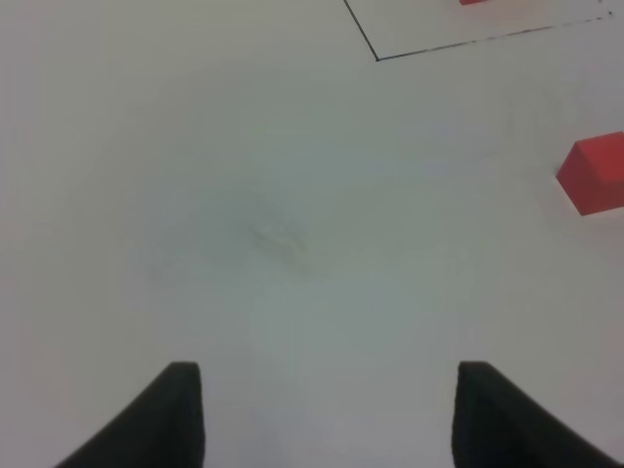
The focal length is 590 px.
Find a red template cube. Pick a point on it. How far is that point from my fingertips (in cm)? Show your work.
Where the fingertips would meet: pixel (333, 381), depth ≈ 12.4 cm
Red template cube: pixel (590, 175), depth ≈ 41.9 cm
Forward = object depth - fingertip depth = 41.9 - 12.4 = 29.5 cm
Right of the fingertips ≈ 18.8 cm
Down from the fingertips ≈ -7.3 cm
Total distance = sqrt(forward^2 + right^2 + down^2) = sqrt(29.5^2 + 18.8^2 + (-7.3)^2) = 35.7 cm
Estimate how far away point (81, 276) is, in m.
0.397
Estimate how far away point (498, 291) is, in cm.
40.1
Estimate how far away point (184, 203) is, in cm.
43.5
